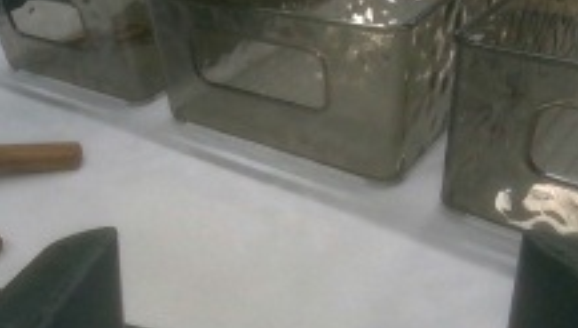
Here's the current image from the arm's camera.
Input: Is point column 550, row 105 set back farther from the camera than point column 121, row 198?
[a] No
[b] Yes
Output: a
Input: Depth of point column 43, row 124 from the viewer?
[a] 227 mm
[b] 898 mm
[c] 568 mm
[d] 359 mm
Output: d
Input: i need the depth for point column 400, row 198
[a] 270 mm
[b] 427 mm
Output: a
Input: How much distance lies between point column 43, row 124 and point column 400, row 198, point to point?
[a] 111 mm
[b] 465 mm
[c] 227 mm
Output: c
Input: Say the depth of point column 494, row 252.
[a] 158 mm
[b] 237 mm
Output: b
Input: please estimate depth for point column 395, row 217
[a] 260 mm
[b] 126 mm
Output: a
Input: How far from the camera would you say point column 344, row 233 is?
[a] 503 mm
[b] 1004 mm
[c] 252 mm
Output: c
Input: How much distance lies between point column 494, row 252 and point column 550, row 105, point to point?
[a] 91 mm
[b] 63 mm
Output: b
